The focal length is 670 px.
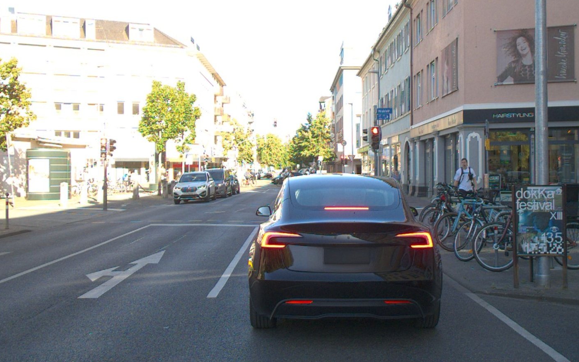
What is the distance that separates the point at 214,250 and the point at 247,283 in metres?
3.88

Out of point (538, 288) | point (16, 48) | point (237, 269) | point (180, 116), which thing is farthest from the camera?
point (16, 48)

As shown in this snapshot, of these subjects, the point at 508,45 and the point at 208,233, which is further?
the point at 508,45

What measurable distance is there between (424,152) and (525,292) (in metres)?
29.5

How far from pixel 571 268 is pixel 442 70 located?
2255 centimetres

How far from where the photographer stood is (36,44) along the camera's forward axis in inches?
3089

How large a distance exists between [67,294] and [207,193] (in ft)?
86.2

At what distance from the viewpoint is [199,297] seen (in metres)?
8.19

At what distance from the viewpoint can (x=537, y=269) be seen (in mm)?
9887

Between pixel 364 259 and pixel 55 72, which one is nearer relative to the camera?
pixel 364 259

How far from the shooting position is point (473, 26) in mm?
26882

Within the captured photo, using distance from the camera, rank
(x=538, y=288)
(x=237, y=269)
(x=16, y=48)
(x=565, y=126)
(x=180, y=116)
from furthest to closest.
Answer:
(x=16, y=48), (x=180, y=116), (x=565, y=126), (x=237, y=269), (x=538, y=288)

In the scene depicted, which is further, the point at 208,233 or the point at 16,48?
the point at 16,48

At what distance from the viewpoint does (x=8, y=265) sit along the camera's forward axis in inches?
464

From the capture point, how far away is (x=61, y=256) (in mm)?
12673

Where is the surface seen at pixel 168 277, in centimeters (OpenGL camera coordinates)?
(-173, -131, -971)

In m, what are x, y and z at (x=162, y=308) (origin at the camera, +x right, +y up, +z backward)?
(-1.41, -1.35, -7.53)

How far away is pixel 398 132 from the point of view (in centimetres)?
4460

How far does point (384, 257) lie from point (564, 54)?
22985 mm

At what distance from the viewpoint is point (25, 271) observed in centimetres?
1086

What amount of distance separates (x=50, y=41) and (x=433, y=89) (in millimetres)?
58377

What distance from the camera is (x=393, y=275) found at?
223 inches

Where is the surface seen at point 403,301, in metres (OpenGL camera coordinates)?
(0.98, -0.99, -5.68)
